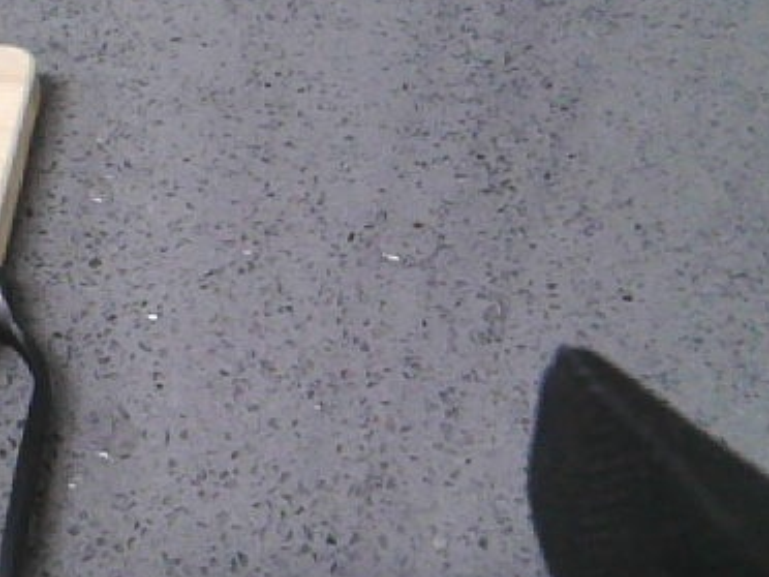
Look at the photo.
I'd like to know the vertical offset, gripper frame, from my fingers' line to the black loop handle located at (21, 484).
3.3 inches down
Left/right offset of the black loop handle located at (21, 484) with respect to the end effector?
2.1 inches to the left
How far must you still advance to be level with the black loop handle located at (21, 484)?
roughly 3.7 inches
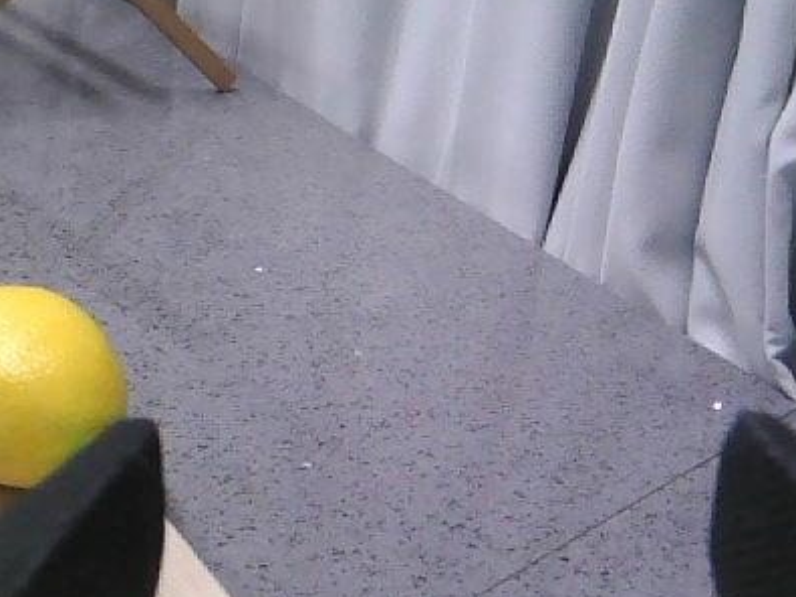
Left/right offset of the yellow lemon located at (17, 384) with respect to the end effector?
5.6 inches to the left
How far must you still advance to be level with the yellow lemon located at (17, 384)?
roughly 7.5 inches
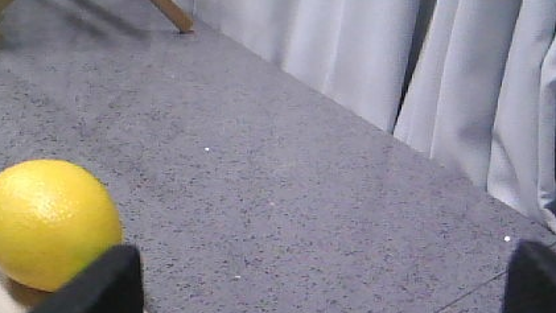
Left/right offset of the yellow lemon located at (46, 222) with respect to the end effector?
5.6 inches to the left
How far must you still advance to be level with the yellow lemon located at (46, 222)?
roughly 7.5 inches
